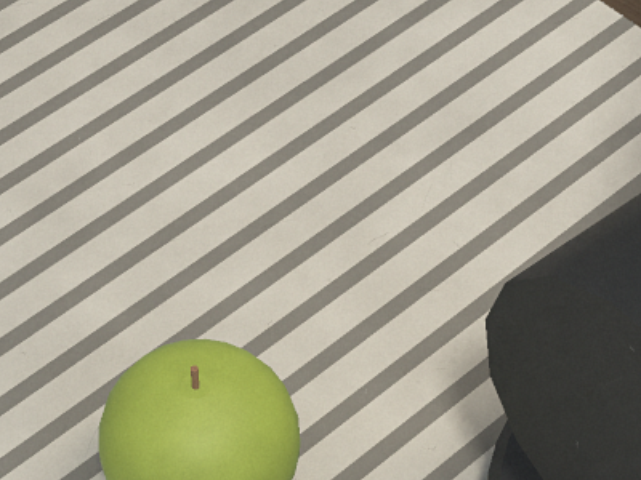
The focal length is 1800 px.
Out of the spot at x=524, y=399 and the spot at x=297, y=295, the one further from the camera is the spot at x=297, y=295.
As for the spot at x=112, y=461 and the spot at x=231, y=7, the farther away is the spot at x=231, y=7.
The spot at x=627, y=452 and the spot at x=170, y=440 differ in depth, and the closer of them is the spot at x=627, y=452.
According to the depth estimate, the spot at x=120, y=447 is 22.9 inches from the camera.
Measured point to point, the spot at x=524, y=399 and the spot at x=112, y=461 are 5.6 inches apart.
